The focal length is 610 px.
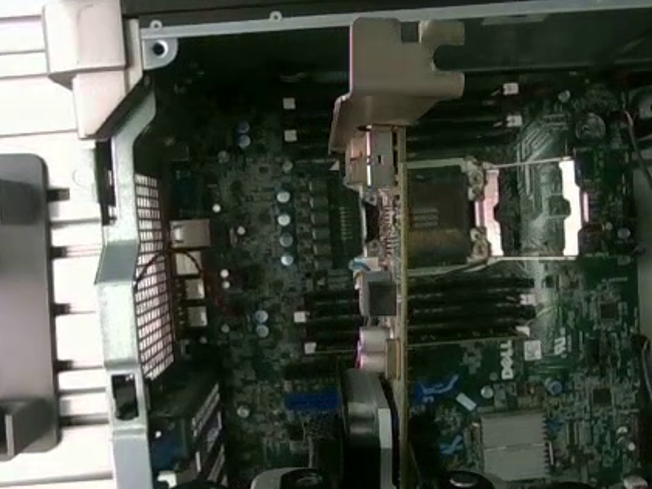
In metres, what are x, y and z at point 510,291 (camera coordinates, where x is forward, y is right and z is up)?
(0.404, 0.123, -0.032)

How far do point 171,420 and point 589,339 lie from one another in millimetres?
278

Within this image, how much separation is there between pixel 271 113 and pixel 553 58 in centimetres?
17.8

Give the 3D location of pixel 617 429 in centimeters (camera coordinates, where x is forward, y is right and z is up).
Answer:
(41.1, 20.0, -12.7)

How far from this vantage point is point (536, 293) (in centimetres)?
40.7

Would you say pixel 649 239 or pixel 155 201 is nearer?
pixel 155 201

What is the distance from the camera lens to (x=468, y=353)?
0.408 meters

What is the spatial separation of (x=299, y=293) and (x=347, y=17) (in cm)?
20.0

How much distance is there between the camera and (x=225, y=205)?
1.329 ft

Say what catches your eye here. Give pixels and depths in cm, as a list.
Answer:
- gpu [395,106]: 13.4 cm

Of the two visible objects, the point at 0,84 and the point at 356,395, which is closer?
the point at 356,395

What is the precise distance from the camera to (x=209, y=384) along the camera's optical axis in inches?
14.73

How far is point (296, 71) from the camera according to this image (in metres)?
0.367

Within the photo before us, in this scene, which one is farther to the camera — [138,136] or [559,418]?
[559,418]

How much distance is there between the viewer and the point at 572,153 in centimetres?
40.2

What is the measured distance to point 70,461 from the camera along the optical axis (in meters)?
0.432

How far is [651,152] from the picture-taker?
415 millimetres

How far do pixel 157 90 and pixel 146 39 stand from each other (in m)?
0.026
